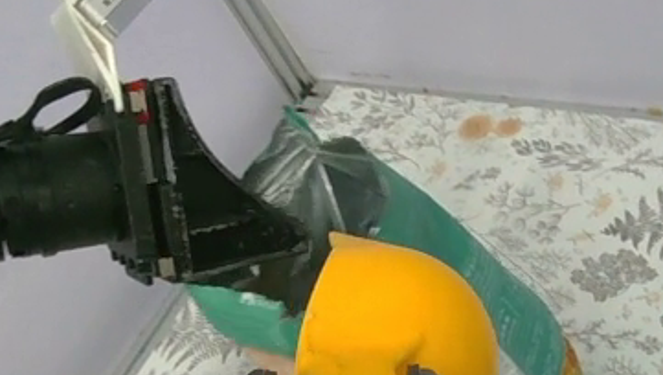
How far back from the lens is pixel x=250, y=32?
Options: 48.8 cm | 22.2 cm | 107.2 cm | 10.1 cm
107.2 cm
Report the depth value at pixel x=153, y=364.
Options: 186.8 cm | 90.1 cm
90.1 cm
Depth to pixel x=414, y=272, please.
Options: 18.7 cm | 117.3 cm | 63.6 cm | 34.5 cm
18.7 cm
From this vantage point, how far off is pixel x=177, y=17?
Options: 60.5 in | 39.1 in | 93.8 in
39.1 in
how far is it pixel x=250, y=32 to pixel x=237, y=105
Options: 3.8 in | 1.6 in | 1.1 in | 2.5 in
3.8 in
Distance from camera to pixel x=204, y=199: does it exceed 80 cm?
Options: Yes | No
No
